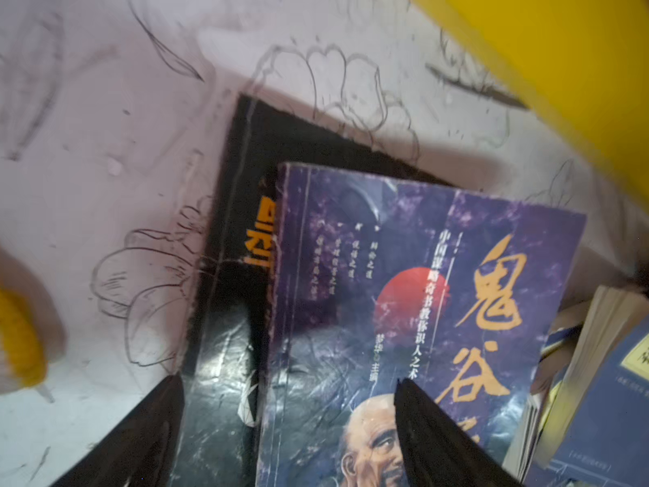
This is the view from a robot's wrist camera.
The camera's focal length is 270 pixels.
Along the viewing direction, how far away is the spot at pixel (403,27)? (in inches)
5.7 inches

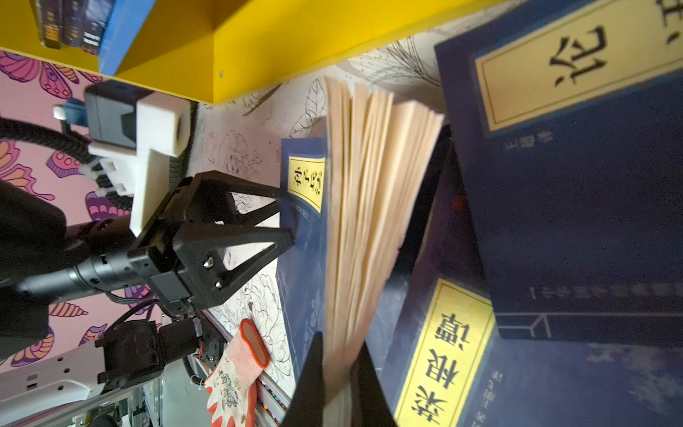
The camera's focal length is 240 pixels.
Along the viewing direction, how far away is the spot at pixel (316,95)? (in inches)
9.7 inches

